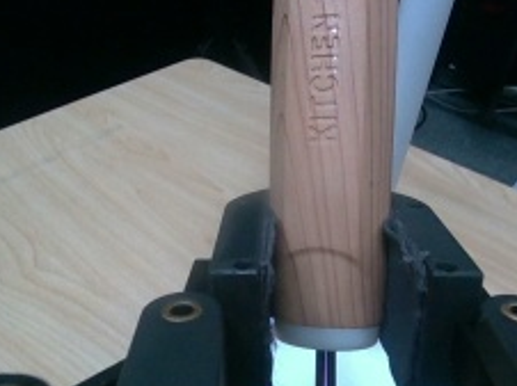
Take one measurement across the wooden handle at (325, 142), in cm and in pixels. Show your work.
Real size ≈ 2.2 cm
Opposite edges: (273, 142), (389, 144)
Size in pixels = √((389 − 273)² + (144 − 142)²) = 116 px
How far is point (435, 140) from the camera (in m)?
1.67
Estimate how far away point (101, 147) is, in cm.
49.2
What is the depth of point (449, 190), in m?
0.47
